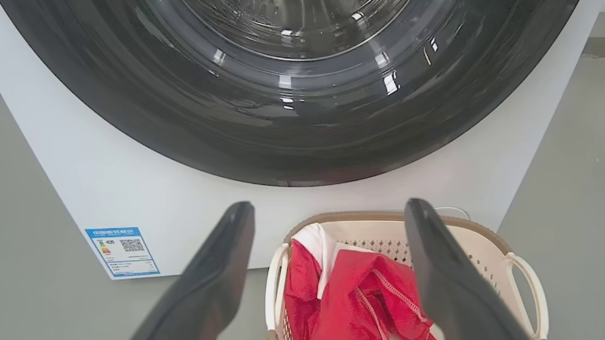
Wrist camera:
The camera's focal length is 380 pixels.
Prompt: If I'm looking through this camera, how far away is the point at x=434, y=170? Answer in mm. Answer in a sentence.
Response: Seen from the camera, the point at x=434, y=170 lies at a depth of 444 millimeters.

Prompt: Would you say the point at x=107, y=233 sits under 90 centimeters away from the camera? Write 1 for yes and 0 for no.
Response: 1

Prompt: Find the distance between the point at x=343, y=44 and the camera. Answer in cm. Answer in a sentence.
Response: The point at x=343, y=44 has a depth from the camera of 39.3 centimeters.

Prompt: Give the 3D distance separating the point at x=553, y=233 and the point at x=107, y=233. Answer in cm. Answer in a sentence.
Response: In the real scene, the point at x=553, y=233 and the point at x=107, y=233 are separated by 74.7 centimeters, point to point.

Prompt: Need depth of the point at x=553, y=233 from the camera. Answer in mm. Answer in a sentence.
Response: The z-distance from the camera to the point at x=553, y=233 is 682 millimeters.

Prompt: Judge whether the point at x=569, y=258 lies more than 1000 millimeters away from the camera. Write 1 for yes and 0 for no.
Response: 0

